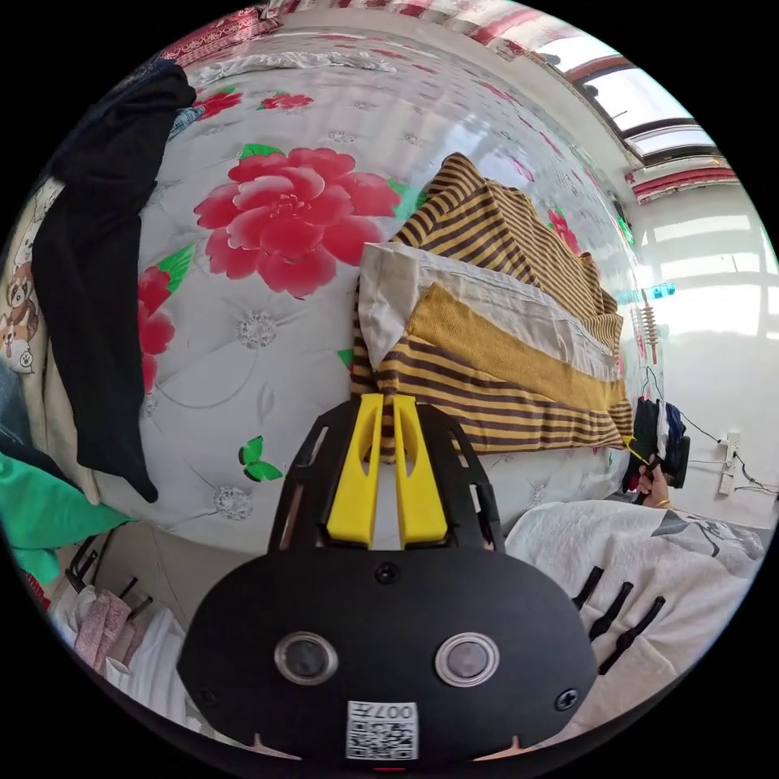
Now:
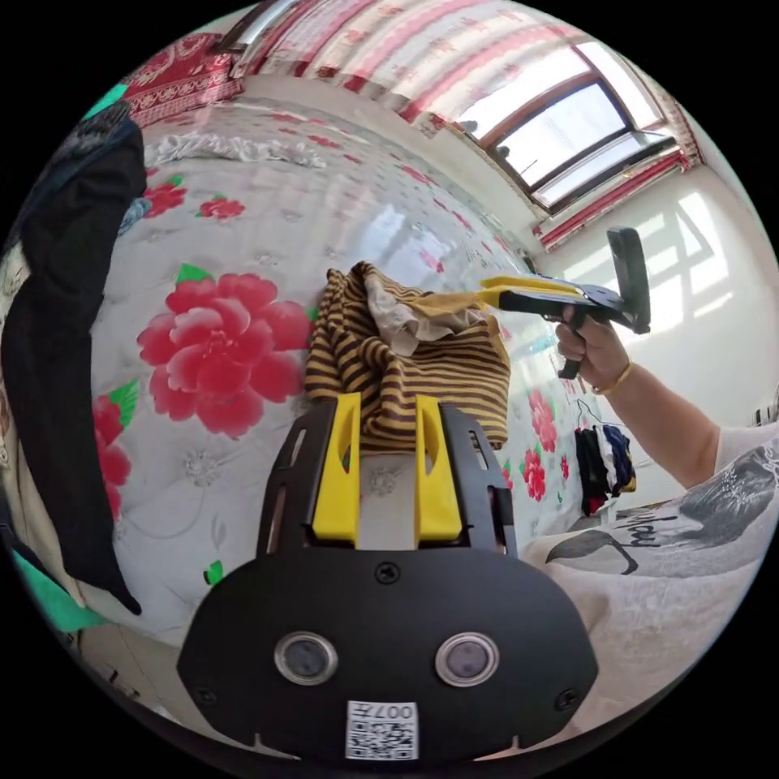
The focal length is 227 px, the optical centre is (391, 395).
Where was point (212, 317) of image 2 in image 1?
[281, 183]
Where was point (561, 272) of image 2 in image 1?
[652, 229]
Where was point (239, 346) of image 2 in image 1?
[312, 208]
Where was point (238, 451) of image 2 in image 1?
[301, 312]
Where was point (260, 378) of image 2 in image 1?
[334, 239]
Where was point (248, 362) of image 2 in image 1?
[321, 223]
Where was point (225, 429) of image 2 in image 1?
[289, 288]
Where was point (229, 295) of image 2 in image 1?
[300, 165]
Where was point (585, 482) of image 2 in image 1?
[633, 454]
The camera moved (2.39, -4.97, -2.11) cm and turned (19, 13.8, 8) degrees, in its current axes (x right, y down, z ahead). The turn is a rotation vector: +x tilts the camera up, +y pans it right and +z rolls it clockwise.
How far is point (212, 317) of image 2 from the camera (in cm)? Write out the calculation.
Same point in image 1: (281, 183)
Lens distortion: too large to triangulate
Depth by eye ≈ 19.3 cm
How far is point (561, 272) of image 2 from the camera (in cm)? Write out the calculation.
Same point in image 1: (652, 229)
Lens distortion: too large to triangulate
Depth by eye ≈ 139.2 cm
